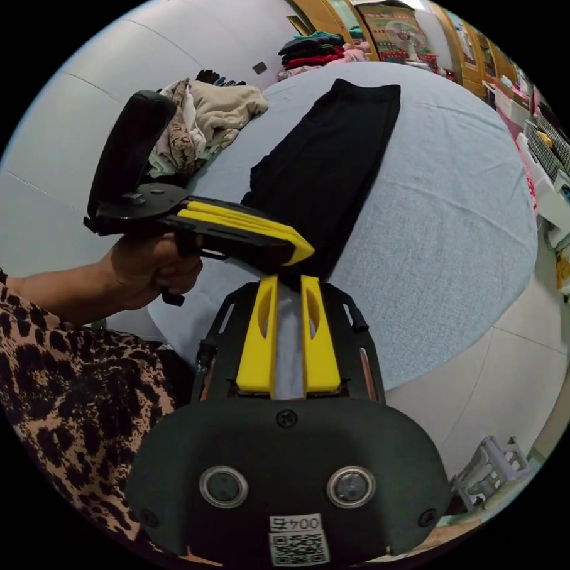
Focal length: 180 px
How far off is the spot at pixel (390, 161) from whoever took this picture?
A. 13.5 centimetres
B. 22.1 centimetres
B

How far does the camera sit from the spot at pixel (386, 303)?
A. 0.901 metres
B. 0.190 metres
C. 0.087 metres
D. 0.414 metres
B

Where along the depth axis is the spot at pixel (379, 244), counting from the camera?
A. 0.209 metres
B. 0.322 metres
A

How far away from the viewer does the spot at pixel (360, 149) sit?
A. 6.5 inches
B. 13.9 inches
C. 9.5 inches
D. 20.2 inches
C

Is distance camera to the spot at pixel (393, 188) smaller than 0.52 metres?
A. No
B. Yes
B

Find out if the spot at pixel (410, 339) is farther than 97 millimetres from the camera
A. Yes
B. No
A

